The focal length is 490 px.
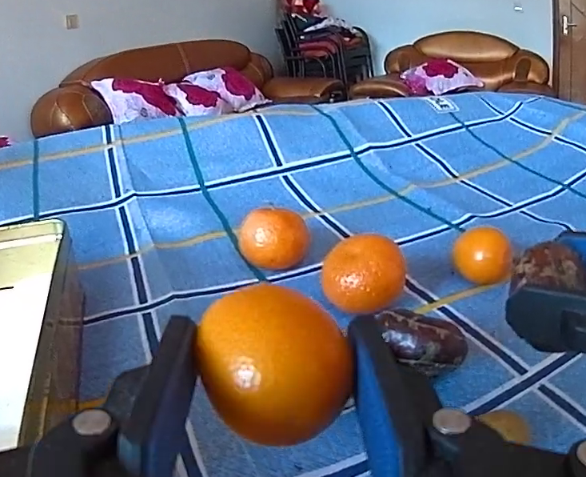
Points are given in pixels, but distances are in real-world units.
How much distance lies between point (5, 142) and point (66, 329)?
206.4 centimetres

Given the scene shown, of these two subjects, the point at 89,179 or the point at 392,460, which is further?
the point at 89,179

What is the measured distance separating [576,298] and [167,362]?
0.372 ft

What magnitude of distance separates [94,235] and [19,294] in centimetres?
9.9

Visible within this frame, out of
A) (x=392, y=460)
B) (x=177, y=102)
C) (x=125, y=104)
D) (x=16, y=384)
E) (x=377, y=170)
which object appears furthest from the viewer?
(x=177, y=102)

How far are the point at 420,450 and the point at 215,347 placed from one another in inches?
1.95

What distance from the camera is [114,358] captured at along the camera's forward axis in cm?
24.3

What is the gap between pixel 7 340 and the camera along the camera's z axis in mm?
243

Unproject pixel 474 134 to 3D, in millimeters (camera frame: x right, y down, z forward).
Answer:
(209, -116, 523)

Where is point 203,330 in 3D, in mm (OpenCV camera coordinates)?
(-20, 21, 109)

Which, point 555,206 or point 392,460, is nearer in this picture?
point 392,460

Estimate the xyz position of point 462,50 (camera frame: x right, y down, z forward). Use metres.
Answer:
(1.376, -1.484, 3.544)

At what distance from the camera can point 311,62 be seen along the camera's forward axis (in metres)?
3.954

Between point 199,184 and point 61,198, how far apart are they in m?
0.127

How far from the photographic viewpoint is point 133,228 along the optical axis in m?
0.386

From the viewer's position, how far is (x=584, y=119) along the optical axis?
0.488 m

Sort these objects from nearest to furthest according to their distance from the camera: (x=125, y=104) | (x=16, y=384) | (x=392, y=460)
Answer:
(x=392, y=460), (x=16, y=384), (x=125, y=104)

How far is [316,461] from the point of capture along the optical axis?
6.96 inches

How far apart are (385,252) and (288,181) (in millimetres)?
205

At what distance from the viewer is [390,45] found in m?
4.150

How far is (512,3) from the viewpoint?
139.54 inches

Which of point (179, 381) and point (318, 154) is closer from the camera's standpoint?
point (179, 381)

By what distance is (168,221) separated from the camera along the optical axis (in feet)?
1.275
